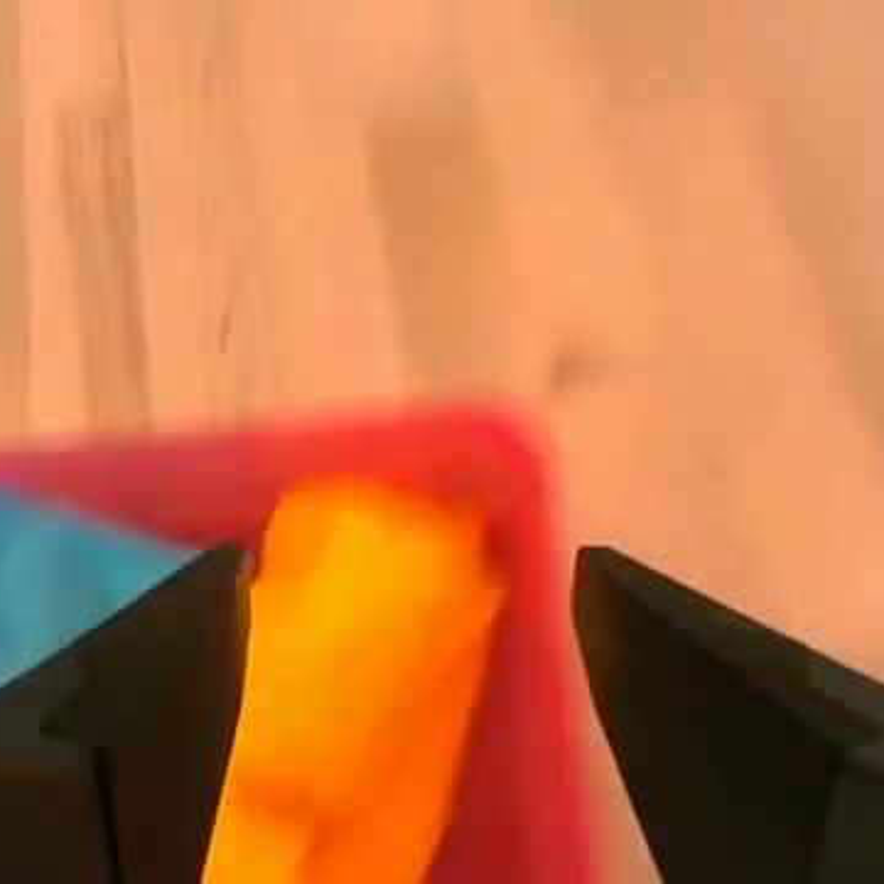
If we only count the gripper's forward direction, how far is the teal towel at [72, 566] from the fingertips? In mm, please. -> 100 mm
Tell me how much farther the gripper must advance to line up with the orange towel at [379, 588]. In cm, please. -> 8.1 cm
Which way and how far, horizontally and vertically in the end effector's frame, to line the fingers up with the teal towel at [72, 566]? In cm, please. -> left 8.9 cm / down 5.4 cm
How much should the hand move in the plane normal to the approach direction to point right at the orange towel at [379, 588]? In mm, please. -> left 4 mm / down 49 mm
